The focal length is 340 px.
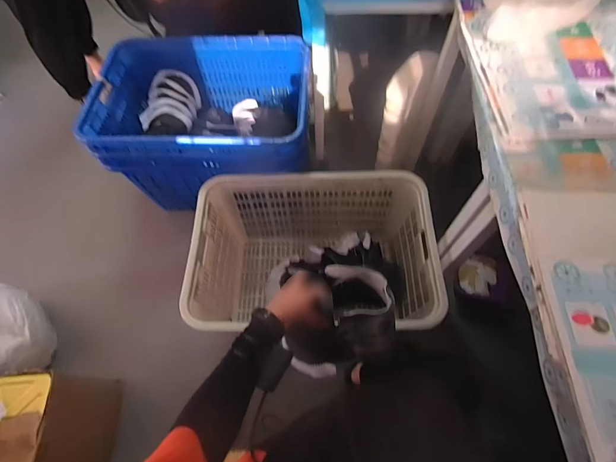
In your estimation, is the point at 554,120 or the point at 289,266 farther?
the point at 289,266

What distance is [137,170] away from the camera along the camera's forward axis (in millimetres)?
1233

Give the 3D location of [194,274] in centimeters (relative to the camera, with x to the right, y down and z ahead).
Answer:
(-34.1, 13.1, 100.6)

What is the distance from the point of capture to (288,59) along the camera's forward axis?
133.2 centimetres

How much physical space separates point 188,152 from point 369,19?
66.14 inches

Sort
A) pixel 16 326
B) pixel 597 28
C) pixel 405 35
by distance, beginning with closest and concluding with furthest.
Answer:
pixel 597 28, pixel 16 326, pixel 405 35

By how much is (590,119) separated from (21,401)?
60.97 inches

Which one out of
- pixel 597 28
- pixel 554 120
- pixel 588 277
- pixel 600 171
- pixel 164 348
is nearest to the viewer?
pixel 588 277

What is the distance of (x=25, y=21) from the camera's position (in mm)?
1378

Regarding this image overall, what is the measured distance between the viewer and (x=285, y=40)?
1.285 meters

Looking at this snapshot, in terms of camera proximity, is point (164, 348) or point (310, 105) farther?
point (164, 348)

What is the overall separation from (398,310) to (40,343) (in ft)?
4.398

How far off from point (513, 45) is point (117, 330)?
1.961 m

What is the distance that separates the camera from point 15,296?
3.933ft

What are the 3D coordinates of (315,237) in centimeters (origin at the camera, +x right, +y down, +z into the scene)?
(3.2, 3.0, 145.5)

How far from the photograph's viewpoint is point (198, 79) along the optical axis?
1.400 meters

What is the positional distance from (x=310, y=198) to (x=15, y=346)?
117.5 centimetres

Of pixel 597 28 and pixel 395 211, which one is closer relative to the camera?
pixel 597 28

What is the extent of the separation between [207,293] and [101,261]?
0.890m

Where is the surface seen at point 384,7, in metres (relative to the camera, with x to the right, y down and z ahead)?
(0.235, -0.684, 1.027)

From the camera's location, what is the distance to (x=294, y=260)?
1294 mm

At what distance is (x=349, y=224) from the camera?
140.1 cm

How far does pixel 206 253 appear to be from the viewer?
1099 millimetres
